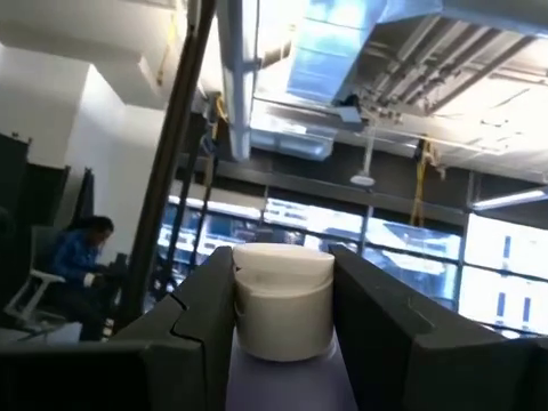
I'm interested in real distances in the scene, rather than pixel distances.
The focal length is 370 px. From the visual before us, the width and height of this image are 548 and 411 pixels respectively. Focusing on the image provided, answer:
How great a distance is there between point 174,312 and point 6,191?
10.911 ft

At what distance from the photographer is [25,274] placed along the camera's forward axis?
3.091 meters

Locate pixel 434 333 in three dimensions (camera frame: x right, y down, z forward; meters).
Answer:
(0.026, 0.021, 0.063)

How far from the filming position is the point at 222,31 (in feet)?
6.184

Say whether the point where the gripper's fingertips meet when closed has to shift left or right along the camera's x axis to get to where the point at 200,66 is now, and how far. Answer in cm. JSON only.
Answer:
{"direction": "left", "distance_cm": 14.3}

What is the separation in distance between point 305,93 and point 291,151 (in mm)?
1700

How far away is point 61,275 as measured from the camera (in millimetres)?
2657

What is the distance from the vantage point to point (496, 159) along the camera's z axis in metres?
4.405

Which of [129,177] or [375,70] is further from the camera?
[129,177]

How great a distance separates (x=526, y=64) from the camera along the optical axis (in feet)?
9.762

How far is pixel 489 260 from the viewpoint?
4672mm

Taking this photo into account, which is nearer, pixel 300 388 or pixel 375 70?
pixel 300 388

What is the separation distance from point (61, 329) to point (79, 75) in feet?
8.172

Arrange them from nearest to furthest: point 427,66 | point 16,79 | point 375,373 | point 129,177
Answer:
1. point 375,373
2. point 427,66
3. point 16,79
4. point 129,177

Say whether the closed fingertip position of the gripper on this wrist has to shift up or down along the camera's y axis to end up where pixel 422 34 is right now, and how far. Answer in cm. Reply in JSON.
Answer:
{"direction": "up", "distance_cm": 121.7}

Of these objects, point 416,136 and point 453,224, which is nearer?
point 416,136

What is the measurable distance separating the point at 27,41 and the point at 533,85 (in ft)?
15.856

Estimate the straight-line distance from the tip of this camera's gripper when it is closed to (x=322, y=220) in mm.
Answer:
4718

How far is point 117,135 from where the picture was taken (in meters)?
4.545

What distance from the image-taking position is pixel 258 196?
482.6 cm

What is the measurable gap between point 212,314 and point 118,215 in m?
4.666

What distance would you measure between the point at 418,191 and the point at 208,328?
5067 millimetres

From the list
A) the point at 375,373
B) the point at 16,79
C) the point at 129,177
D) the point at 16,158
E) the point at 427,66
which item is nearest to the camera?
the point at 375,373

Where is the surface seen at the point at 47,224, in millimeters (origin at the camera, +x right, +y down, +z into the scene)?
(-2153, 179, 3407)

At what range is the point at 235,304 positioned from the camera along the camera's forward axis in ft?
0.304

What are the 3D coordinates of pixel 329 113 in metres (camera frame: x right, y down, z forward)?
(0.525, -0.883, 3.615)

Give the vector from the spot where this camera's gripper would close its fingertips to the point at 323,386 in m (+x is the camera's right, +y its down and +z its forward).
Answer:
(0.007, 0.024, -0.023)
